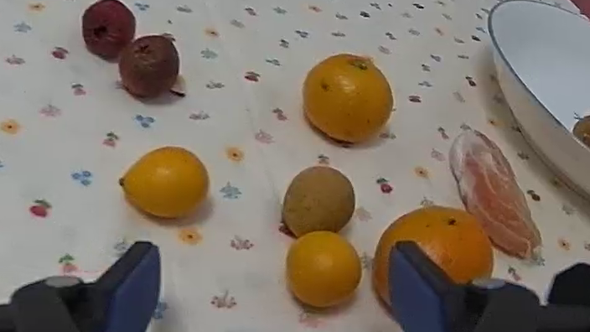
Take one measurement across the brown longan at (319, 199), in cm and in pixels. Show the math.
Real span ≈ 2.6 cm
Edges: (282, 204), (354, 195)
Span in the image = √((354 − 282)² + (204 − 195)²) = 73 px
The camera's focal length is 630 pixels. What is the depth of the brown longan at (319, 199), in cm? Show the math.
Depth = focal length × real span ÷ span in the image = 630 × 2.6 ÷ 73 = 22.4 cm
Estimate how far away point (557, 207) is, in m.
0.30
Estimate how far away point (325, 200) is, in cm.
22.0
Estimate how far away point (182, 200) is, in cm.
20.8
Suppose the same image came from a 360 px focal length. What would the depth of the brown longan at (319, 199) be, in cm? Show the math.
Depth = focal length × real span ÷ span in the image = 360 × 2.6 ÷ 73 = 12.8 cm
